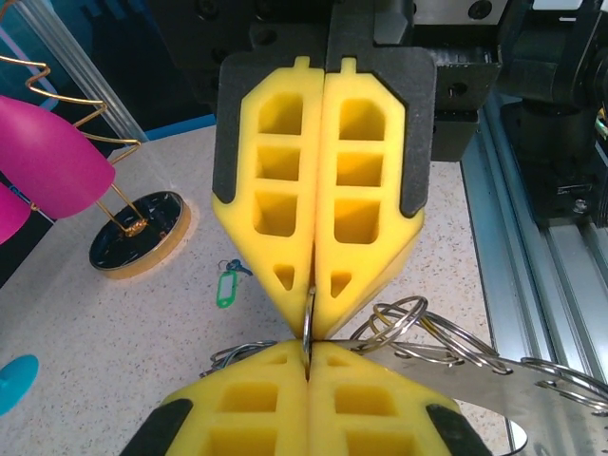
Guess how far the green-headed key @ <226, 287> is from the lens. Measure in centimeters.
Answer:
42.1 cm.
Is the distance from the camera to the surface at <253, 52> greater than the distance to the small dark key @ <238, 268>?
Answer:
no
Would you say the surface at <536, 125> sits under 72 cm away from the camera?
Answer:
yes
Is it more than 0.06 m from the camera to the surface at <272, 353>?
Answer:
yes
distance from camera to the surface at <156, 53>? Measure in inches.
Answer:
The camera is 28.4 in from the surface at <156, 53>.
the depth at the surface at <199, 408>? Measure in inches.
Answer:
Around 2.4 in.
